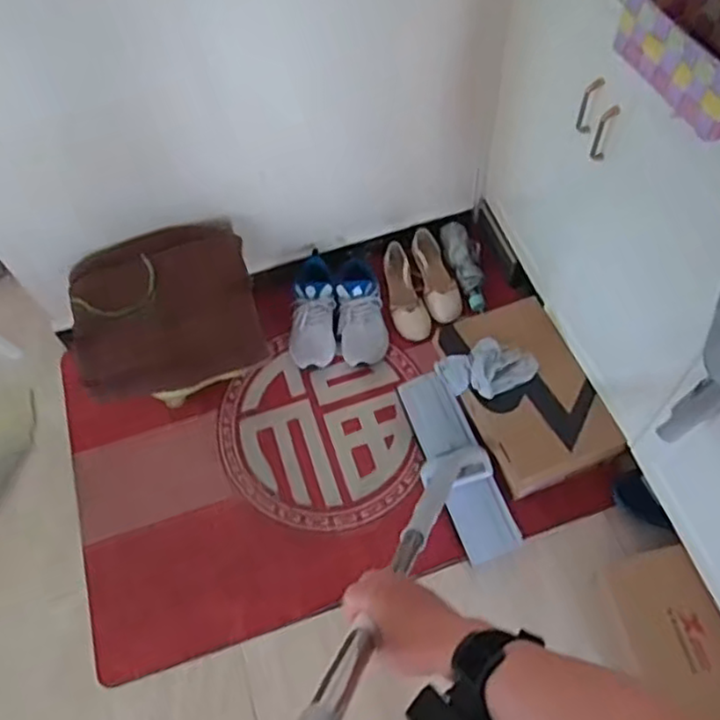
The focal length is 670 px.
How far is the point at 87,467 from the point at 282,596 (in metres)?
0.55

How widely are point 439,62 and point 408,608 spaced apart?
122.4cm

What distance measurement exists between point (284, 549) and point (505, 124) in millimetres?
1021

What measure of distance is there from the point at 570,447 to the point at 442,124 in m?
0.78

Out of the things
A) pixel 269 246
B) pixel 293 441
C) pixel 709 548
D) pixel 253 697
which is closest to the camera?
pixel 709 548

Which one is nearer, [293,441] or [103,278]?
[103,278]

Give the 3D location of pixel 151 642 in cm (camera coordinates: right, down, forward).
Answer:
(-42.3, 57.2, 136.1)

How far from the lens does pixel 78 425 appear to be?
1.62 meters

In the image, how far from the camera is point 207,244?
1.39m

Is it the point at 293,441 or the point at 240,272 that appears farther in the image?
the point at 293,441

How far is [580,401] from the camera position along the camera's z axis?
1.42 m

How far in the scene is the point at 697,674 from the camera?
1.18 meters

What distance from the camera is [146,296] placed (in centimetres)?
140.2

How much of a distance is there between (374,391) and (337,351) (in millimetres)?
139

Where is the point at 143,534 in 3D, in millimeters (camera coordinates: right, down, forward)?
(-476, 383, 1476)

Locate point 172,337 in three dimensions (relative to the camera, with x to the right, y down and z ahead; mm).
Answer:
(-401, -49, 1430)

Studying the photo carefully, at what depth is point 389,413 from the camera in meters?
1.56

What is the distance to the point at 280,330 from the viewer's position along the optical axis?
1.67m

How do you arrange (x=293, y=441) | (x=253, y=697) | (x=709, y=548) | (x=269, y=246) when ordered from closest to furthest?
(x=709, y=548) → (x=253, y=697) → (x=293, y=441) → (x=269, y=246)

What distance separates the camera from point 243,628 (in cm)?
139.4

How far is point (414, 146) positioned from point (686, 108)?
2.764 ft

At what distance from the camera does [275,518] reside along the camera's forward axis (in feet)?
4.80
